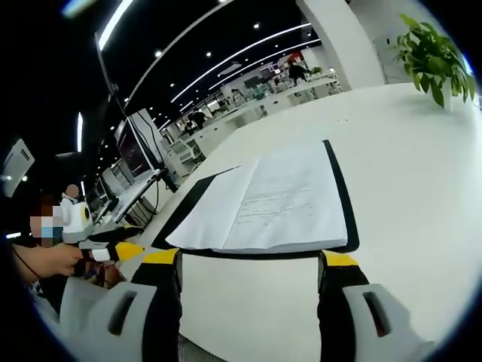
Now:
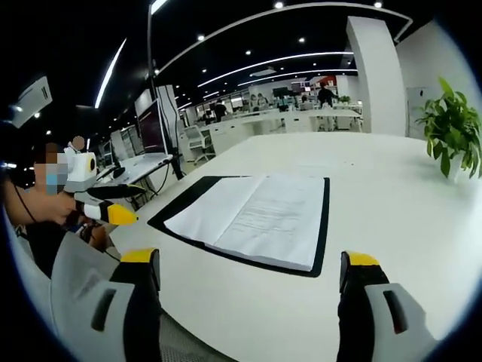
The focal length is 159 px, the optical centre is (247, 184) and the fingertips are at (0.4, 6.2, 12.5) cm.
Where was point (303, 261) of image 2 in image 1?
[333, 235]
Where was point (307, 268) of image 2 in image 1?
[341, 242]
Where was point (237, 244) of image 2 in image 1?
[249, 239]
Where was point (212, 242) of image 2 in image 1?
[220, 245]
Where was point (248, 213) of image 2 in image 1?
[251, 201]
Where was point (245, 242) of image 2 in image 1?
[257, 234]
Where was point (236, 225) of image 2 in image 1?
[241, 218]
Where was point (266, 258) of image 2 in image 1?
[288, 245]
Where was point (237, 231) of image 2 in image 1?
[244, 223]
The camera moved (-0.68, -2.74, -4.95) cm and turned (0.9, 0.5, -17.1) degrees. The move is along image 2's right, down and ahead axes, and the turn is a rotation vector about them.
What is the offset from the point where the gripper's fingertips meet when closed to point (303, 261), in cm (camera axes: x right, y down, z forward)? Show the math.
Match in image 1: (333, 235)
Lens distortion: large, but it mostly cancels out here
Corrected for the turn = (333, 235) rotated by (-0.9, -0.5, 17.1) degrees = (313, 260)
Disparity in x = 313 − 303 = 10 px
Pixels from centre = 313 − 247 = 66 px
Depth = (focal length × move right − pixels from centre × move ahead) ÷ disparity = (159 × (-0.68) − 66 × (-4.95)) ÷ 10 = (-108.12 − (-326.7)) ÷ 10 = 218.58 ÷ 10 = 21.9 cm
Right of the camera ≈ 8.8 cm
Down from the camera ≈ 12.1 cm
Offset = (right, down, depth) − fingertips = (8.8, 12.1, 21.9) − (0.4, 6.2, 12.5) = (8.4, 5.9, 9.4) cm
Is that point where the fingertips would close? no
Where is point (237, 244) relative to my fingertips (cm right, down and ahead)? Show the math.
Match in image 1: (249, 239)
Lens distortion: small
Corrected for the turn = (249, 239) rotated by (-0.9, -0.5, 17.1) degrees = (231, 240)
Disparity in x = 231 − 237 = -6 px, too small to triangulate
Estimated depth ≈ 28.0 cm
Right of the camera ≈ -1.8 cm
Down from the camera ≈ 11.1 cm
Offset = (right, down, depth) − fingertips = (-1.8, 11.1, 28.0) − (0.4, 6.2, 12.5) = (-2.2, 4.9, 15.5) cm
Is that point where the fingertips would close? no
